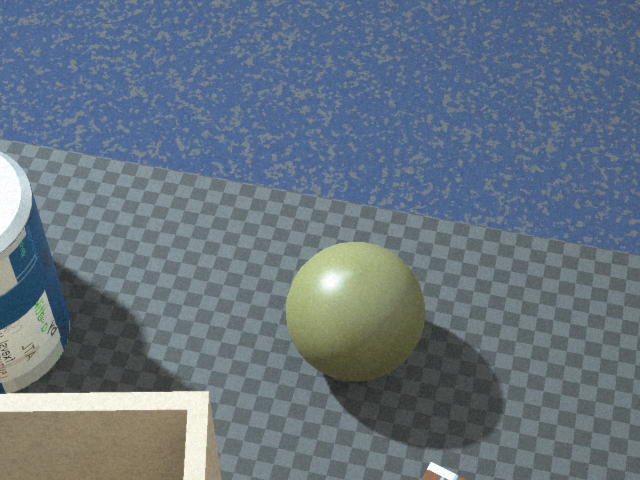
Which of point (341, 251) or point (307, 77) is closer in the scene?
point (341, 251)

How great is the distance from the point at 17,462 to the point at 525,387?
268 millimetres

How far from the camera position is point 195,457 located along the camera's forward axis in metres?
0.392

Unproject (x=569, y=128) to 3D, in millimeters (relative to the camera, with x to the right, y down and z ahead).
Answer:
(355, -159, 1749)

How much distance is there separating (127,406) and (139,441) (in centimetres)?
2.2

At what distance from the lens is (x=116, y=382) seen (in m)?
0.604

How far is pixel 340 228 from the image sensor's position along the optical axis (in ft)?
2.167

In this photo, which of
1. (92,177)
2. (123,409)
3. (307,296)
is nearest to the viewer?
(123,409)

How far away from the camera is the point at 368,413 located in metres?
0.593

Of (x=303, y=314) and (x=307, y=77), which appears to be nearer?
(x=303, y=314)

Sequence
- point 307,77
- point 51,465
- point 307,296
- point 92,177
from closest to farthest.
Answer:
point 51,465 < point 307,296 < point 92,177 < point 307,77

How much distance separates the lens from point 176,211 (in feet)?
2.190

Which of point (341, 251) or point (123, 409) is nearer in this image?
point (123, 409)

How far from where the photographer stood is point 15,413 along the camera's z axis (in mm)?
403

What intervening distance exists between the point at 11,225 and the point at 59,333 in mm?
91

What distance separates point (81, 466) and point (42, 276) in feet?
0.485

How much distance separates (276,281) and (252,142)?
3.635ft

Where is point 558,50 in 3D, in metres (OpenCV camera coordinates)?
(0.358, -0.284, 1.843)

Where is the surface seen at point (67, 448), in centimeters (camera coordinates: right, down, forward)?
(-8.7, 7.2, 42.3)

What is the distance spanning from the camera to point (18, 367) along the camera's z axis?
1.909 ft

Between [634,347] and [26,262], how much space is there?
0.300 metres

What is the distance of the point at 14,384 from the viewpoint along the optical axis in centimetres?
59.1

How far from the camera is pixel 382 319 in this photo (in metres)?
0.557
